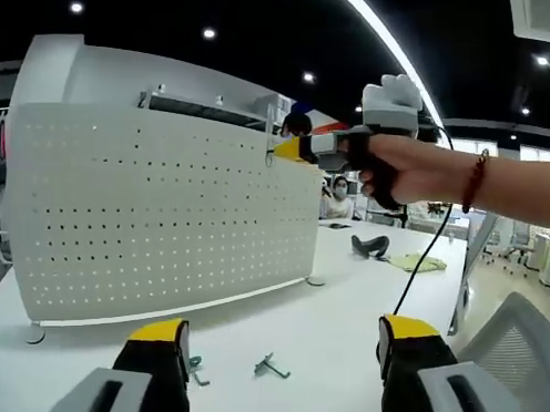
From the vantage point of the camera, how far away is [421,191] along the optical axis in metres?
0.199

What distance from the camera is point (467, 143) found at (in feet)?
13.276

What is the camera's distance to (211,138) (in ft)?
1.347

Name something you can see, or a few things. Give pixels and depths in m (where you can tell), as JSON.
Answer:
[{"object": "grey mesh chair", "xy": [523, 360]}, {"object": "yellow-green cloth", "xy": [429, 264], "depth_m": 0.783}, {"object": "white perforated mounting plate", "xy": [152, 216], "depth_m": 0.359}, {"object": "white table", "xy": [296, 318], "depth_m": 0.435}]

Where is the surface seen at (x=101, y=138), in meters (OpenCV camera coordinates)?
(-0.270, -0.106, 0.281)

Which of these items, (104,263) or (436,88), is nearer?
(104,263)

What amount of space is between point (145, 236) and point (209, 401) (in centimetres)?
27.6

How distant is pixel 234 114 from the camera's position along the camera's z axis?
101.16 inches

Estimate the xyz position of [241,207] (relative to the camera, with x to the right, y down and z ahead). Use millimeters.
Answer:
(-69, 3, 477)

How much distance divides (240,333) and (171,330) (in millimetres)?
324

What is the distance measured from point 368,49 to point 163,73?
2.679 meters

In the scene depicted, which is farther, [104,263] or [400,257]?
[400,257]

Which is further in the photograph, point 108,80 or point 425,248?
point 108,80

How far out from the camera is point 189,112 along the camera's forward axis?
8.088 ft

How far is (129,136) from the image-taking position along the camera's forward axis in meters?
0.312

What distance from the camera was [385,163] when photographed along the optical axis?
0.229 metres

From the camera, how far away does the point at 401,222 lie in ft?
6.755

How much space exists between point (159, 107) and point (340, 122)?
3750 mm
